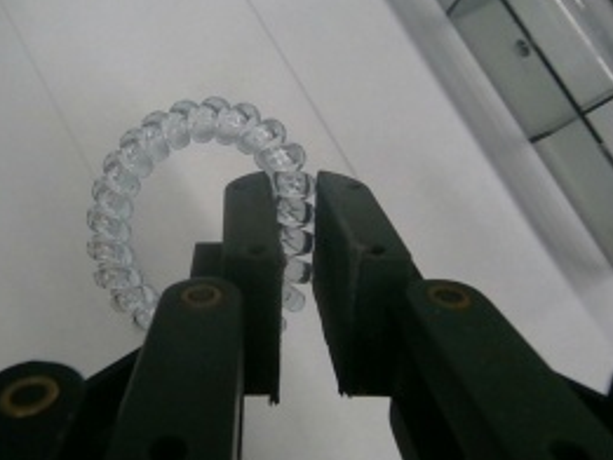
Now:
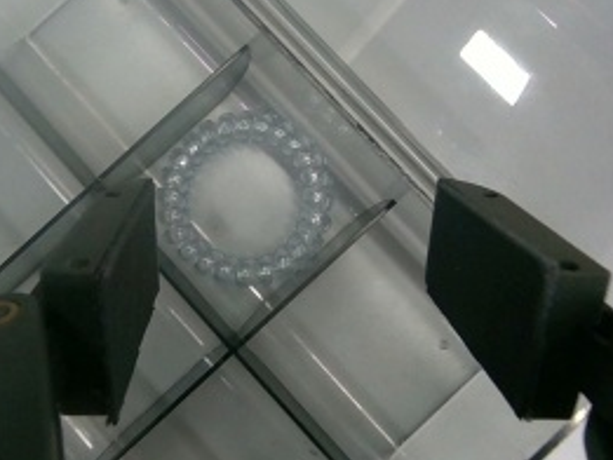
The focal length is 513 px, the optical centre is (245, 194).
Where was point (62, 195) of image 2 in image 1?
out of view
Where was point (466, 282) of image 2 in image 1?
on the gripper
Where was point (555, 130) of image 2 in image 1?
out of view
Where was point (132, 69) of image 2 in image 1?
out of view
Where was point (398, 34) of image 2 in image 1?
out of view
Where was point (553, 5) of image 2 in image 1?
out of view
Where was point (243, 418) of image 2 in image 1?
out of view
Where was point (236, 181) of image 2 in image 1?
out of view
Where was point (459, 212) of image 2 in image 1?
on the gripper
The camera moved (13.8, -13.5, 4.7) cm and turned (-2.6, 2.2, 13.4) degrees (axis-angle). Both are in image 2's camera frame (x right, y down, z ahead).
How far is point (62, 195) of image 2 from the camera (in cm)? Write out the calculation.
In image 1: out of view, so can't triangulate
Estimated depth ≈ 16.5 cm
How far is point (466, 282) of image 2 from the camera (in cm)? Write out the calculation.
In image 1: it moves with the camera, so can't triangulate
Estimated depth ≈ 8.8 cm
